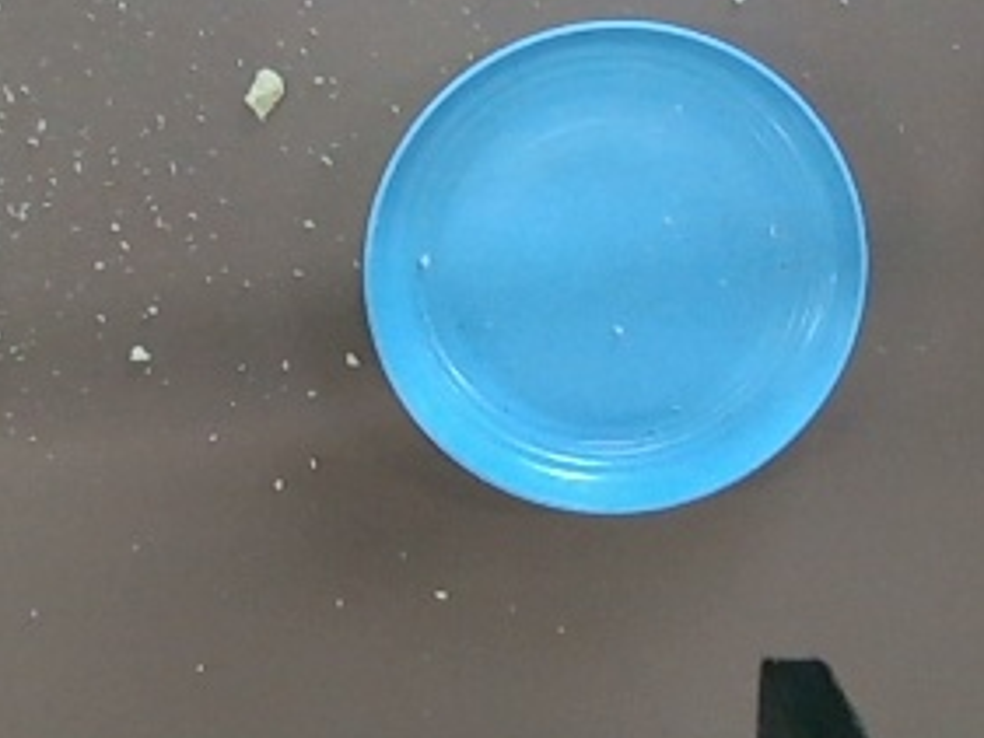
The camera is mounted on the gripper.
**If I'm looking through this camera, how far away is the blue plate, in cm?**
roughly 55.1 cm

**I'm wondering whether the blue plate is less wide than 47 cm. Write 1 for yes and 0 for no.**
1

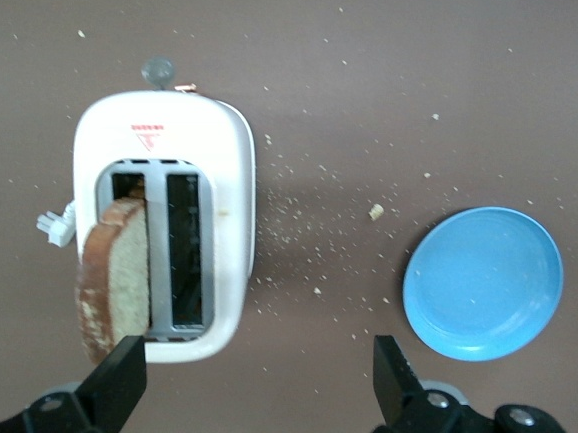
**If I'm looking through this camera, how far away is the bread at pixel 112,295, in cm?**
roughly 24.0 cm

